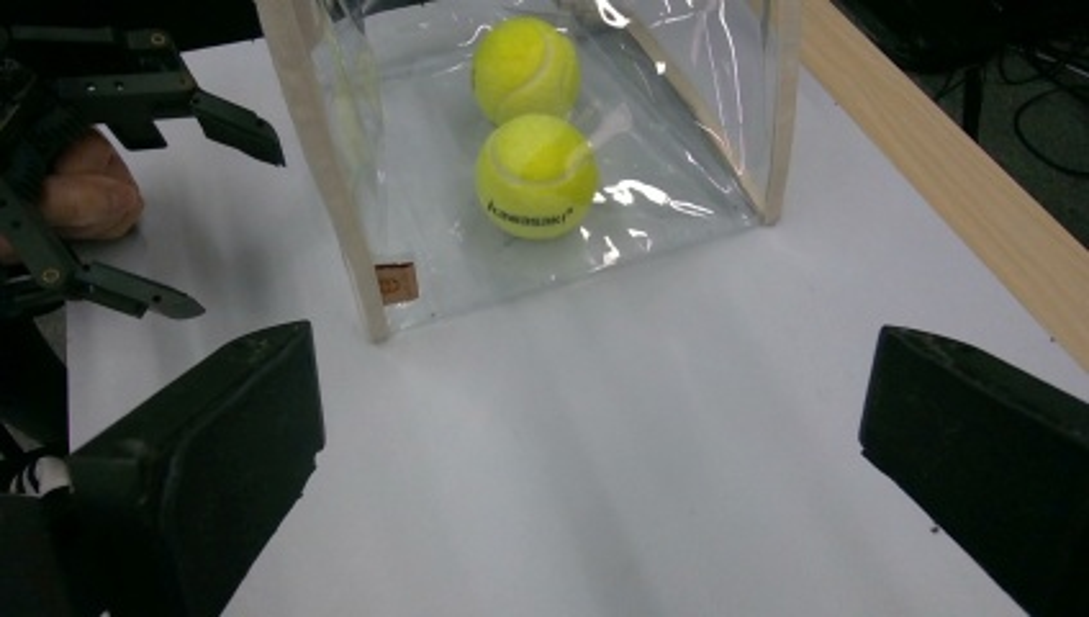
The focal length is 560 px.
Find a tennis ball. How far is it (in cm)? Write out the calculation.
Location: (535, 160)
Edge pixels: (536, 114), (536, 237)
Size in the image = 237 − 114 = 123 px
True size ≈ 6.4 cm
Distance = focal length × true size ÷ size in the image = 560 × 6.4 ÷ 123 = 29.1 cm
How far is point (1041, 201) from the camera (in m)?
1.214
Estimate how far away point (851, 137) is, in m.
0.384
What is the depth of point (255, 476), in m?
0.069
